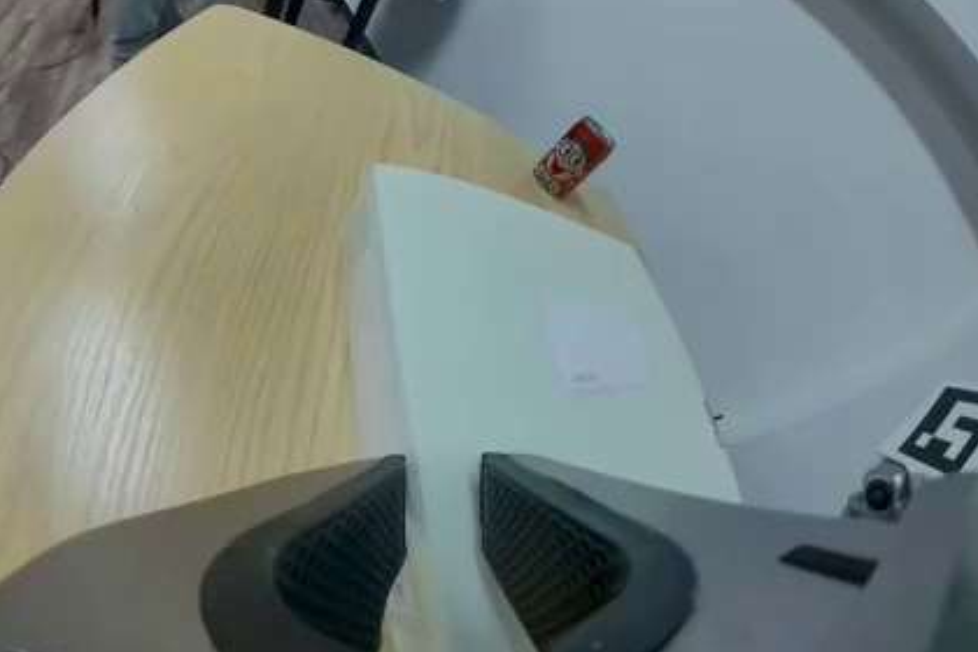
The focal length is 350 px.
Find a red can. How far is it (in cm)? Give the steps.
Location: (573, 154)
Edges: (543, 189), (604, 128)
Apparent size = sqrt((604 - 543)**2 + (189 - 128)**2) = 86 px
Real size ~ 9.5 cm
Depth = focal length * real size / apparent size = 350 * 9.5 / 86 = 38.7 cm
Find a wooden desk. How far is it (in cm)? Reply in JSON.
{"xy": [136, 317], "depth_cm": 12.5}
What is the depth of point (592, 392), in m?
0.153
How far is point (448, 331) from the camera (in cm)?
14.1
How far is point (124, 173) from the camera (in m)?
0.152
